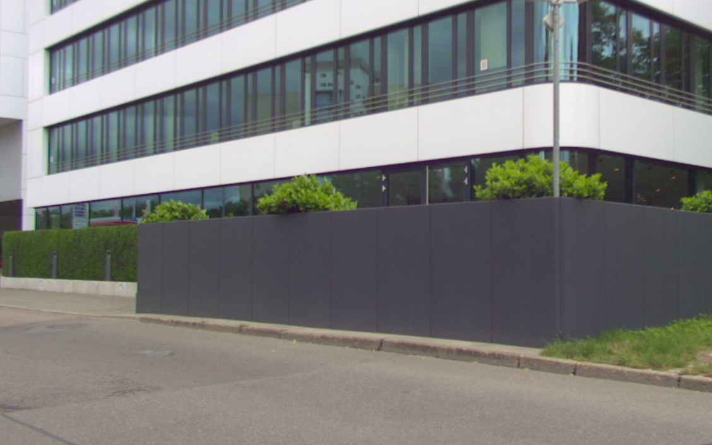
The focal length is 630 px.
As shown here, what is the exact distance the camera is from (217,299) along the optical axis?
12.1 meters

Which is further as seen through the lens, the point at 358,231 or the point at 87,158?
the point at 87,158

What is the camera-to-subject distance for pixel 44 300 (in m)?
20.1

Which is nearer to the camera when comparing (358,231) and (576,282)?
(576,282)

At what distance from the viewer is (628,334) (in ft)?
25.1

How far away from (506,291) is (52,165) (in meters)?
27.8

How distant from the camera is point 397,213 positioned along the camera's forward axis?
30.5 feet

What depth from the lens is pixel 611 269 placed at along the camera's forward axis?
805 cm

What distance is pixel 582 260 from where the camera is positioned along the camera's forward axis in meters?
7.73

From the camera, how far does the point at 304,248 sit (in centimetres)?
1060

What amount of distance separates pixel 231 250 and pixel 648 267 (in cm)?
725

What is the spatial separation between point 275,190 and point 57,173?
22.0 m

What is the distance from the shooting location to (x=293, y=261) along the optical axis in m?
10.7

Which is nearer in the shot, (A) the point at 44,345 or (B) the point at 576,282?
(B) the point at 576,282

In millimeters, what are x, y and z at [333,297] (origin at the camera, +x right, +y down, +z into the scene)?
(-344, 1167, 10105)

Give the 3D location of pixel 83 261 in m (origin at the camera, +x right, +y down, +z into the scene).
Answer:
(-9.30, 1.32, 22.48)

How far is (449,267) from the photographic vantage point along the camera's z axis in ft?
28.1

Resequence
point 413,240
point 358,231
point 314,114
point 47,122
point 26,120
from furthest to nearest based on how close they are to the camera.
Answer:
point 26,120 > point 47,122 > point 314,114 > point 358,231 > point 413,240

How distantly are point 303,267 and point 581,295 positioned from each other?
15.4ft

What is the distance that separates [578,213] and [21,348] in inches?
326

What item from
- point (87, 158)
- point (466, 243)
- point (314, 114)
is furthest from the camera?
point (87, 158)

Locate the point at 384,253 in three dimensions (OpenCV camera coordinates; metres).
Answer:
(0.45, 0.45, 9.43)

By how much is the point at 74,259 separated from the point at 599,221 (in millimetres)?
19763
